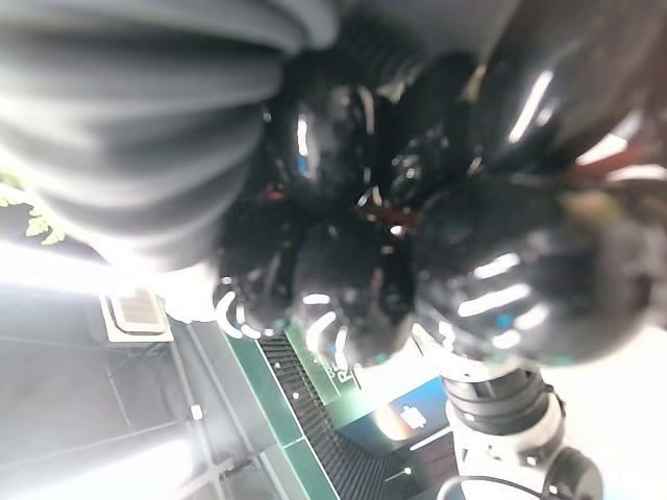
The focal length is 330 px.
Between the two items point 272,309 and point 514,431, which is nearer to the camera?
point 272,309

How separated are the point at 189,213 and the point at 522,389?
0.230 m

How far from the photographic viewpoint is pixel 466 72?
6.5 cm

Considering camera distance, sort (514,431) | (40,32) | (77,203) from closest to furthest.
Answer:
1. (40,32)
2. (77,203)
3. (514,431)

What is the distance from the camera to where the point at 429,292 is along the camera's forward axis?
0.223ft

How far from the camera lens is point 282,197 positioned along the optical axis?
82 mm

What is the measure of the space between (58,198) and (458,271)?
7.5cm

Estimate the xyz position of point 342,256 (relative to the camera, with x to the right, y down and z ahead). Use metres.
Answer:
(0.005, -0.002, 0.074)

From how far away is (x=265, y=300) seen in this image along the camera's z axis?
82mm

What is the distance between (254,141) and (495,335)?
6.0 centimetres

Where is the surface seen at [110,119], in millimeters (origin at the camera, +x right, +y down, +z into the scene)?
(-32, -23, 51)

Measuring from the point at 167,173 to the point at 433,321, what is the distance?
0.060 meters

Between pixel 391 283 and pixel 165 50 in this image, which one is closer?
pixel 165 50

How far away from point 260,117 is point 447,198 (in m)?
0.042

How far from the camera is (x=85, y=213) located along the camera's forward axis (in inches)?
2.46

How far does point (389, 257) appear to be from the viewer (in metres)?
0.074

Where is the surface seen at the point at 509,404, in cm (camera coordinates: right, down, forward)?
(12.1, 8.8, 21.4)

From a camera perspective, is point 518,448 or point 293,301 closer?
point 293,301

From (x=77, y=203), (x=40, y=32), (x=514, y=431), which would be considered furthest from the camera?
(x=514, y=431)

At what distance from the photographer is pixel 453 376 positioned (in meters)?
0.201

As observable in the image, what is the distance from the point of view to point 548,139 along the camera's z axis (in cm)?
5.8

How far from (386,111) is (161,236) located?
5.5 centimetres

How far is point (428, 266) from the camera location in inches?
2.68
